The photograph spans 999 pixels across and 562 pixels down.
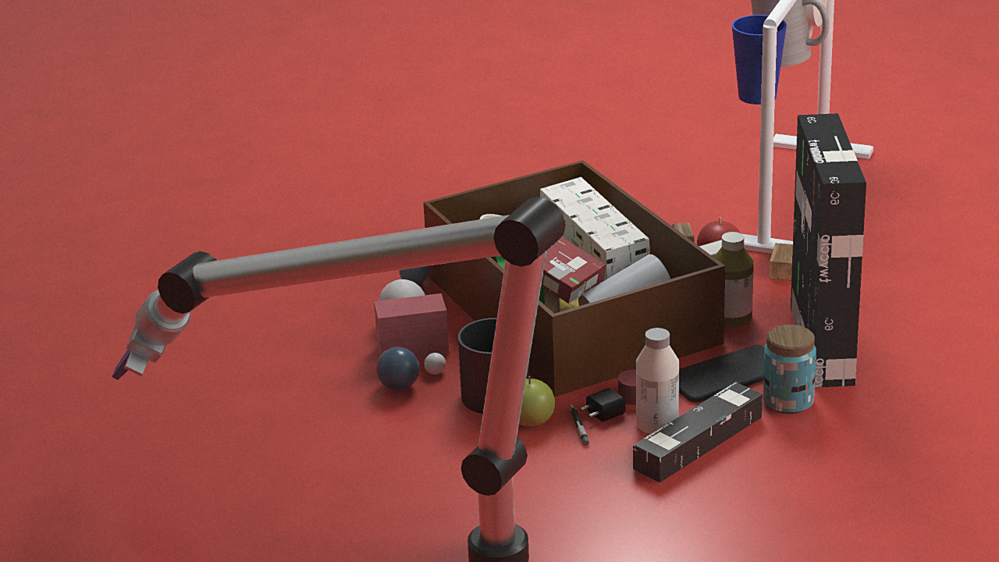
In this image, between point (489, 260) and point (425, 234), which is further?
point (489, 260)

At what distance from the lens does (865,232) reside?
9.772 ft

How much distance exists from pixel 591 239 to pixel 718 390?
29.6 centimetres

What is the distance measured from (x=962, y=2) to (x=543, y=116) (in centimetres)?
91.1

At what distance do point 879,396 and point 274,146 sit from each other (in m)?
1.191

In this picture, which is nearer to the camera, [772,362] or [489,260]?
[772,362]

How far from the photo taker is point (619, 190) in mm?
2861

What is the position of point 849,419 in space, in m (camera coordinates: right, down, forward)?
(0.441, 0.175, 2.539)

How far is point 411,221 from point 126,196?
0.472 meters

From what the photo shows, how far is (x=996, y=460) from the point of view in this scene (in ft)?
8.029

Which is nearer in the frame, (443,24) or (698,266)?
(698,266)

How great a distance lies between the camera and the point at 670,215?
10.010ft

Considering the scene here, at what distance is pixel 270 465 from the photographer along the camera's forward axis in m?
2.498

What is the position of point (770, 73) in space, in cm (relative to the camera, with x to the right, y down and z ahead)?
(37.7, -28.8, 280.2)

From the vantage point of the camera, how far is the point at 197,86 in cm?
355.5

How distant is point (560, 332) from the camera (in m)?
2.571

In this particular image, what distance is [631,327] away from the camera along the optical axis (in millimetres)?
2623

